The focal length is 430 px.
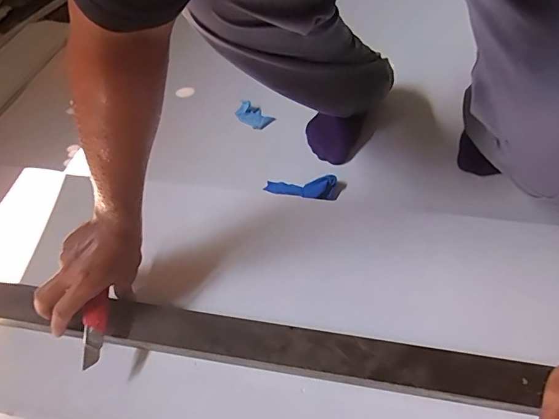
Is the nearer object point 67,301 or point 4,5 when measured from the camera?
point 67,301

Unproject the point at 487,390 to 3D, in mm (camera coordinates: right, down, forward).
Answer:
(239, 209, 492)

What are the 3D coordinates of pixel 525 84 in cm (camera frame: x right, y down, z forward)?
(23.4, -11.9, 40.6)

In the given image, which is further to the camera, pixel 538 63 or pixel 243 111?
pixel 243 111

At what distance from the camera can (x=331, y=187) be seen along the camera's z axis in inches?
29.08

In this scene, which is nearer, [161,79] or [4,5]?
[161,79]

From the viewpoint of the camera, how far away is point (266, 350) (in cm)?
52.5

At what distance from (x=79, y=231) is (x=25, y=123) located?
52.0 centimetres

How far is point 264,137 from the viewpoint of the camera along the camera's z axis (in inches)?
33.89

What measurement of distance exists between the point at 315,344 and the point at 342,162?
378 millimetres

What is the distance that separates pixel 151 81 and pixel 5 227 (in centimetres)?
47.0

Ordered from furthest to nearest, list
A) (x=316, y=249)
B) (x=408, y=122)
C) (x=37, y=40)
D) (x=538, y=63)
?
(x=37, y=40) > (x=408, y=122) > (x=316, y=249) > (x=538, y=63)

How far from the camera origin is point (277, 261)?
682 mm

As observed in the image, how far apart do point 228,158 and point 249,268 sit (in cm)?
26.1

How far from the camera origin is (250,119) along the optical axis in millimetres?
872

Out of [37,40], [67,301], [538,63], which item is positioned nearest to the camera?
[538,63]

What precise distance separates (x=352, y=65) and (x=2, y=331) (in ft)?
2.094

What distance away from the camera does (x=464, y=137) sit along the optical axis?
78.6 centimetres

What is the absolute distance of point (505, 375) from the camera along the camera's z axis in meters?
0.496

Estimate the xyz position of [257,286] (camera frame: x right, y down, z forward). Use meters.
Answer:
(-0.033, 0.116, 0.658)

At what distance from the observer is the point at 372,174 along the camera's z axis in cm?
79.7

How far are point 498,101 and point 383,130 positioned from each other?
15.79 inches

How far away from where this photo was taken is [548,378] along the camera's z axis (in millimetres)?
474
